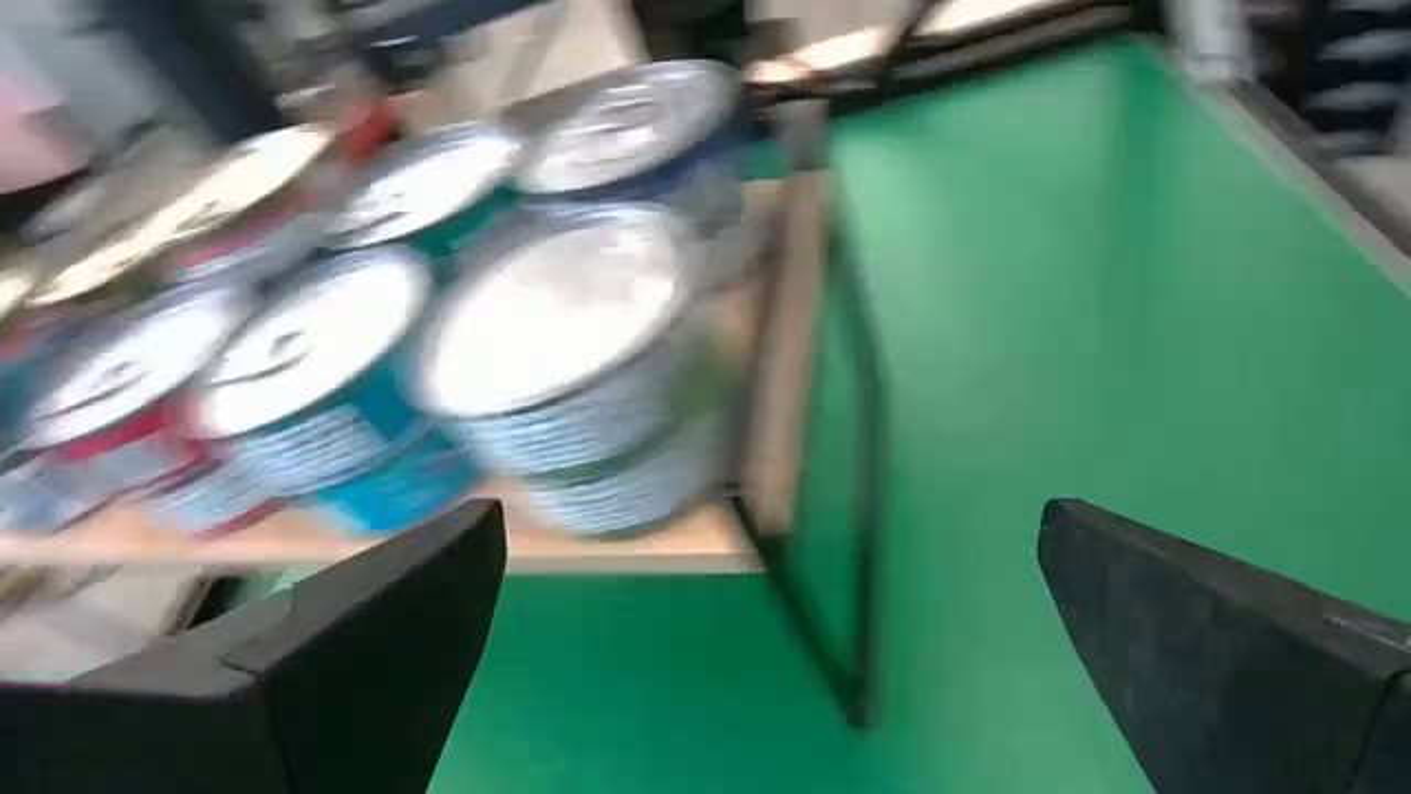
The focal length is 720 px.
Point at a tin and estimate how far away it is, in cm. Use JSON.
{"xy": [305, 411], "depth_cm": 20.8}
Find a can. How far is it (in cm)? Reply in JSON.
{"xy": [649, 142], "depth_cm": 25.3}
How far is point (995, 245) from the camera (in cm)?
46.6
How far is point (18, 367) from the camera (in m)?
0.29
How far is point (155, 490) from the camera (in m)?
0.26
